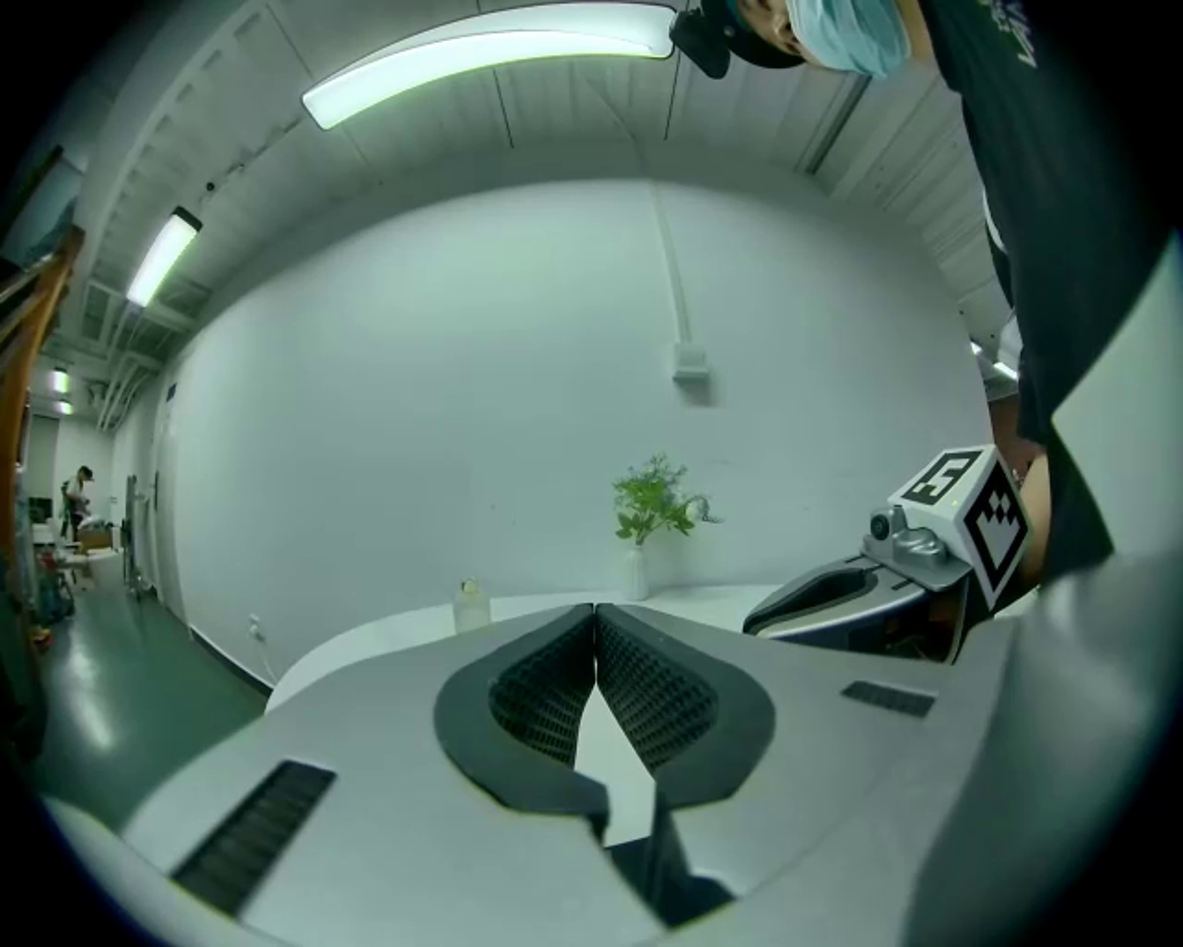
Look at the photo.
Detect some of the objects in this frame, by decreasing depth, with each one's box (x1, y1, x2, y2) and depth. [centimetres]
1. white electrical outlet box: [671, 342, 710, 381]; 69.6 cm
2. white vase: [623, 546, 649, 601]; 62.0 cm
3. green plant: [614, 453, 721, 546]; 57.7 cm
4. small glass bottle: [453, 579, 492, 634]; 44.9 cm

